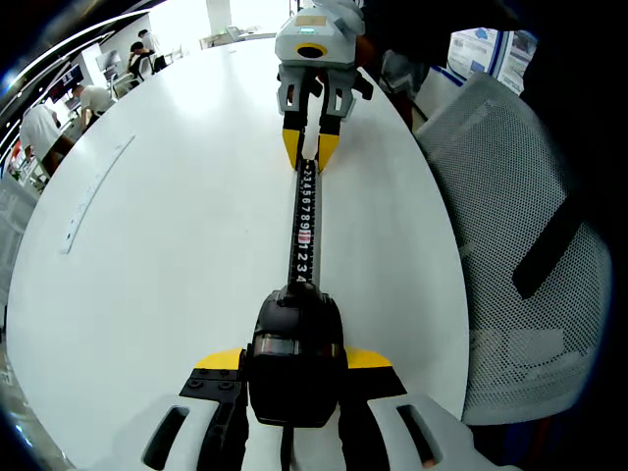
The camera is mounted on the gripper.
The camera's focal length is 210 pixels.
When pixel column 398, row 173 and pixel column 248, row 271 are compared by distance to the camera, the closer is pixel column 248, row 271.
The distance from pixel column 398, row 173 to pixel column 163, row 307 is 31.7 cm.
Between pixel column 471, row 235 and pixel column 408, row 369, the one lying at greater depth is pixel column 471, row 235.
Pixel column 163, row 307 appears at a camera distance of 16.3 cm.
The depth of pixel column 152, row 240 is 19.4 cm.
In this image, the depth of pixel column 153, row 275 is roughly 17.7 cm.
